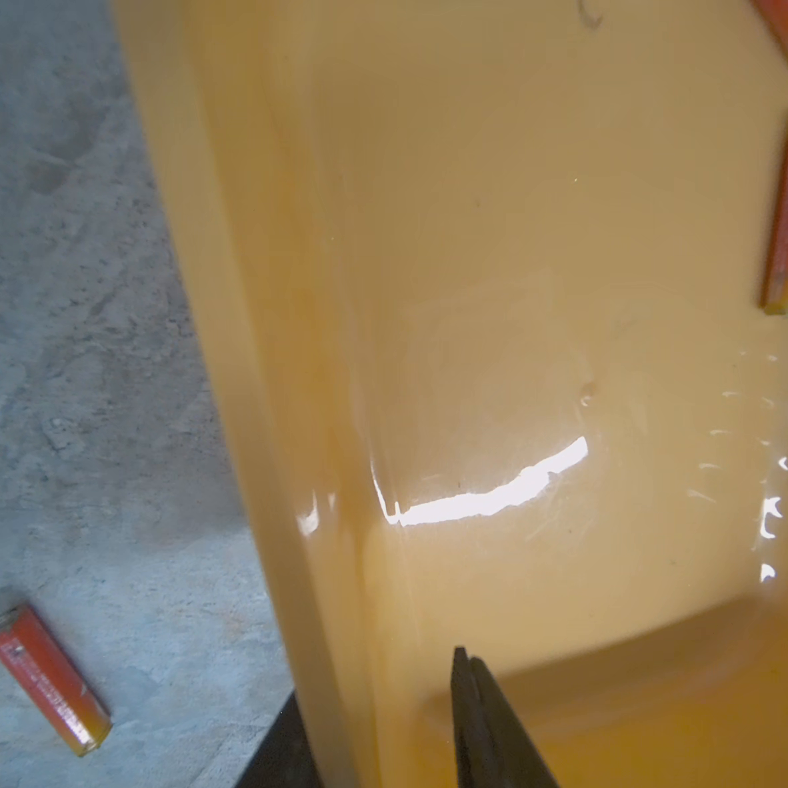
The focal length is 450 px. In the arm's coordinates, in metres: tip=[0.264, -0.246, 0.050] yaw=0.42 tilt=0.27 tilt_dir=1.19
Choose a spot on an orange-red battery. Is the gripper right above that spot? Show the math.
Orange-red battery: pixel (15, 635)
Going straight down, the gripper lands at: (381, 573)
Error right in the picture: about -0.095 m
Error up in the picture: about -0.008 m
Picture right, in the arm's axes = (cos(yaw), sin(yaw)) = (cos(0.42), sin(0.42)) = (0.913, 0.408)
Picture up, in the arm's axes = (-sin(yaw), cos(yaw)) = (-0.408, 0.913)
Move = error right * picture right + error up * picture up = -0.095 * (0.913, 0.408) + (-0.008) * (-0.408, 0.913) = (-0.083, -0.046) m
Goal = tip + move = (0.264, -0.246) + (-0.083, -0.046) = (0.181, -0.292) m
Distance to move = sqrt((-0.083)^2 + (-0.046)^2) = 0.095 m
Lined up (within 0.02 m)? 0.095 >= 0.02, so no
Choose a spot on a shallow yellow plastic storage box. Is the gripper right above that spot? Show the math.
Shallow yellow plastic storage box: pixel (722, 515)
Going straight down, the gripper lands at: (381, 573)
Error right in the picture: about 0.111 m
Error up in the picture: about 0.006 m
Picture right, in the arm's axes = (cos(yaw), sin(yaw)) = (cos(0.42), sin(0.42)) = (0.913, 0.408)
Picture up, in the arm's axes = (-sin(yaw), cos(yaw)) = (-0.408, 0.913)
Move = error right * picture right + error up * picture up = 0.111 * (0.913, 0.408) + 0.006 * (-0.408, 0.913) = (0.099, 0.051) m
Goal = tip + move = (0.264, -0.246) + (0.099, 0.051) = (0.363, -0.195) m
Distance to move = sqrt(0.099^2 + 0.051^2) = 0.111 m
Lined up (within 0.02 m)? 0.111 >= 0.02, so no
